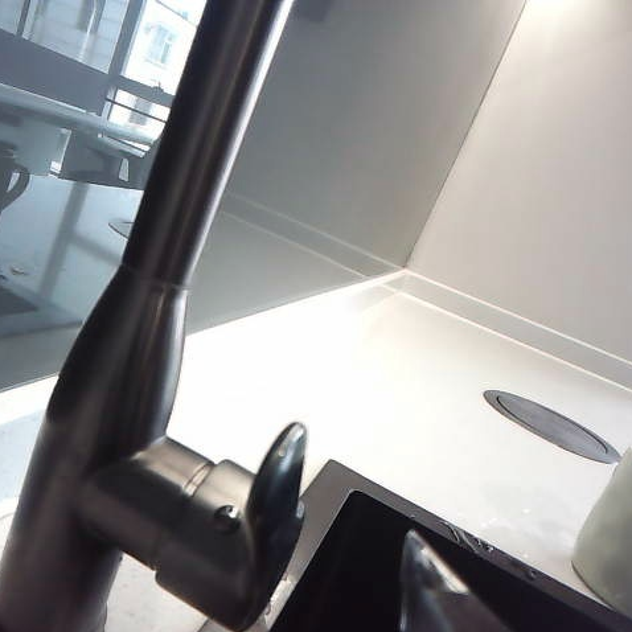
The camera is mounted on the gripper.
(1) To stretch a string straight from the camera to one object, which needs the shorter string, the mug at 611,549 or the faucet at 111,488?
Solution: the faucet
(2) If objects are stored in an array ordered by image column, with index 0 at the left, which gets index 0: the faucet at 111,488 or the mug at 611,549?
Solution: the faucet
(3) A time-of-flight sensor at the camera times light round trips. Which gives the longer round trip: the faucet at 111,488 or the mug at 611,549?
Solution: the mug
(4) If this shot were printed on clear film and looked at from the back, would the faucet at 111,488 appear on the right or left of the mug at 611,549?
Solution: right
